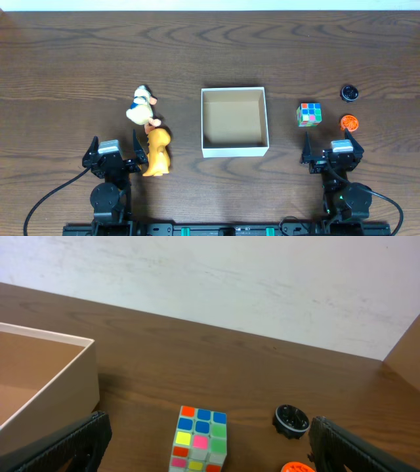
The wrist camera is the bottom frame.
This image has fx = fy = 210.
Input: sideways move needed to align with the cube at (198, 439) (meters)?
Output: 0.010m to the left
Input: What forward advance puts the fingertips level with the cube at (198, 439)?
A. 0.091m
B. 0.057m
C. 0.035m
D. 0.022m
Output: A.
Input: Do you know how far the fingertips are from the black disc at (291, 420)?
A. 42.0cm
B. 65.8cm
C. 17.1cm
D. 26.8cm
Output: D.
